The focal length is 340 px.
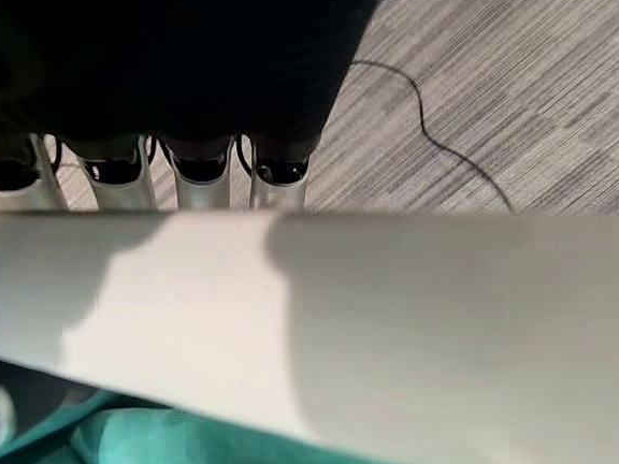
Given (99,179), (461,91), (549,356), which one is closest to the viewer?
(549,356)

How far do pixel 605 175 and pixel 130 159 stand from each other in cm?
60.5

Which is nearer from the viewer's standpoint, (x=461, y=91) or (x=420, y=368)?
(x=420, y=368)

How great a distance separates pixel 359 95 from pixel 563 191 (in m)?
0.404

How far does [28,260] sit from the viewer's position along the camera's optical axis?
0.065 metres

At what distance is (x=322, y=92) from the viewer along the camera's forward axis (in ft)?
0.207

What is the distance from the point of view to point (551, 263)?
5.3 centimetres

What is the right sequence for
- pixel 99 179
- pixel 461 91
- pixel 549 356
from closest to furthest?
pixel 549 356
pixel 99 179
pixel 461 91

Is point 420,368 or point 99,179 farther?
point 99,179

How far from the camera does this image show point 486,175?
0.569 metres

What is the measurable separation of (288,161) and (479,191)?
54.8 centimetres

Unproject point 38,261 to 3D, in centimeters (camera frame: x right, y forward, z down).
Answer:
(-5.5, 6.5, 0.6)

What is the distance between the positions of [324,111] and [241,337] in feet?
0.155

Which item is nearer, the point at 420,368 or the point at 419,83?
the point at 420,368

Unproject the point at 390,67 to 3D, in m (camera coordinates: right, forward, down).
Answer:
(0.157, 0.696, -0.321)

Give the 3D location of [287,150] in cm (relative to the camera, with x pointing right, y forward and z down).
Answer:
(-0.6, 8.8, -2.1)

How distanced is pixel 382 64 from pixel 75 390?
0.760m

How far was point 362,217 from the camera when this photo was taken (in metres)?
0.064

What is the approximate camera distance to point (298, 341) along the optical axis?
5.3 centimetres

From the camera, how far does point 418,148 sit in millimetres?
636

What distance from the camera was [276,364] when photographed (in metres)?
0.053

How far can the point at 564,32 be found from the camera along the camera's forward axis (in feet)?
1.814

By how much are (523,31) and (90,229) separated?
71.5 centimetres
